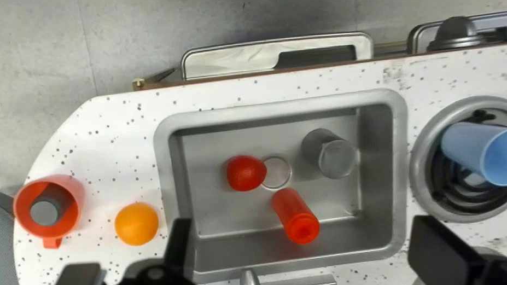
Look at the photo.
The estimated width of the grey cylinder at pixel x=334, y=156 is 3.7 centimetres.
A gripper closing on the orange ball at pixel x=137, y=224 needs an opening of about 4.2 centimetres.
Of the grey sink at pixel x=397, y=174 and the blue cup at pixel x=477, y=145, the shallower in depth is the blue cup.
